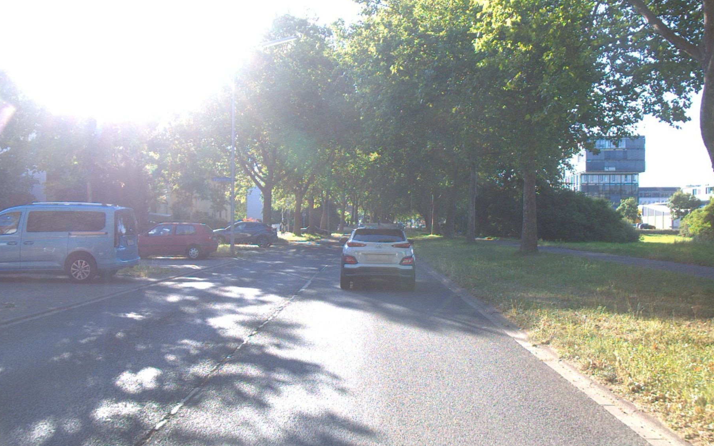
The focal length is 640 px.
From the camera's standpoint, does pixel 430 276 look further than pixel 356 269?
Yes

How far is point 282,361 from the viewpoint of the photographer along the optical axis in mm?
7216

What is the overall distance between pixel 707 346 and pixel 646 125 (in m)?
19.9

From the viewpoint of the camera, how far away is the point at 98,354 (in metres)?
7.57

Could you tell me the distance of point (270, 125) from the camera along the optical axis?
43.8 meters

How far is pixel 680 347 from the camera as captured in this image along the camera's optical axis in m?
7.13

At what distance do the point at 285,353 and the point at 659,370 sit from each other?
4118mm

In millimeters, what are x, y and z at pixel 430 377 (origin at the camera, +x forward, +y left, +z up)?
(6552, -753, -1508)

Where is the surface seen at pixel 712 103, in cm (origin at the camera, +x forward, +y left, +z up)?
(1162, -652, 209)

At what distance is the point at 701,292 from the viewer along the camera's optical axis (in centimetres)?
1166

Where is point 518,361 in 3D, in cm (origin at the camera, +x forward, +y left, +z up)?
(745, -189, -154)

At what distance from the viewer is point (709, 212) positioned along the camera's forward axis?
5857cm

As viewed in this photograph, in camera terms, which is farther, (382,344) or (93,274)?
(93,274)

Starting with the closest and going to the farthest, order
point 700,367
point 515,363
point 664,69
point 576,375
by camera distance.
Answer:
point 700,367 < point 576,375 < point 515,363 < point 664,69

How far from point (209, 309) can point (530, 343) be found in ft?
19.1

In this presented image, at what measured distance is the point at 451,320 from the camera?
1052cm

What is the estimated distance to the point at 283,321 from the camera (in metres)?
10.2

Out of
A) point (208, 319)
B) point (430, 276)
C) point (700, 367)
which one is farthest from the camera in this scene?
point (430, 276)

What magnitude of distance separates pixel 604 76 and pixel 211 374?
21599 millimetres

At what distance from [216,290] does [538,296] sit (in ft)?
23.4

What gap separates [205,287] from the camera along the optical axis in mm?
15375

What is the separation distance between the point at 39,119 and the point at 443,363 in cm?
1371
